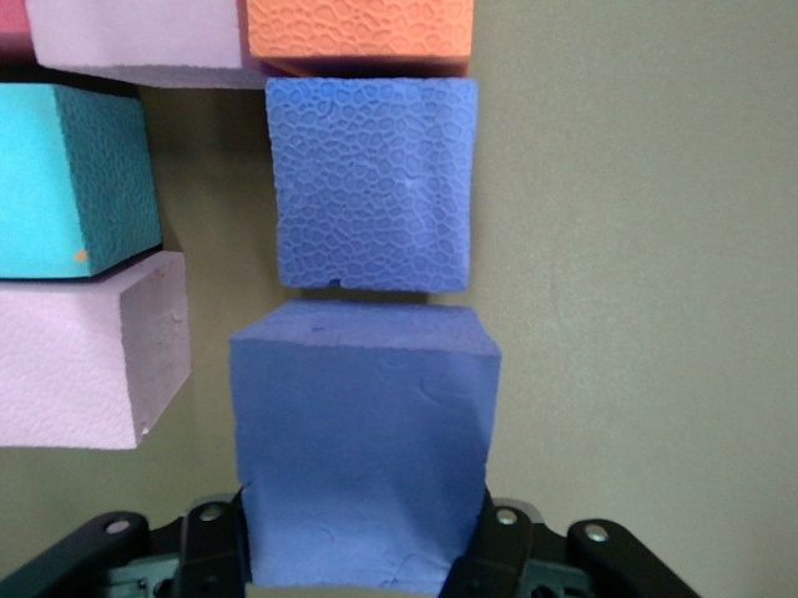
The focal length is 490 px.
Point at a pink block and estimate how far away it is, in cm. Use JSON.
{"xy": [131, 30], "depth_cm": 13.1}
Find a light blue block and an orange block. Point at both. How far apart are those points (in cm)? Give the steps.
Light blue block: pixel (75, 181), depth ≈ 15.0 cm
Orange block: pixel (359, 28), depth ≈ 12.3 cm
Gap across the image ≈ 9.7 cm
Depth gap = 15.0 - 12.3 = 2.7 cm
Straight-line distance = √(gap across the image² + depth gap²) = √(9.7² + 2.7²) = 10.1 cm
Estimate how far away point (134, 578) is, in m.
0.10
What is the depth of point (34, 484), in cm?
26.1
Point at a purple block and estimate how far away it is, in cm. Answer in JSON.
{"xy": [363, 436], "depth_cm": 10.6}
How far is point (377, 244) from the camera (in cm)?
13.8
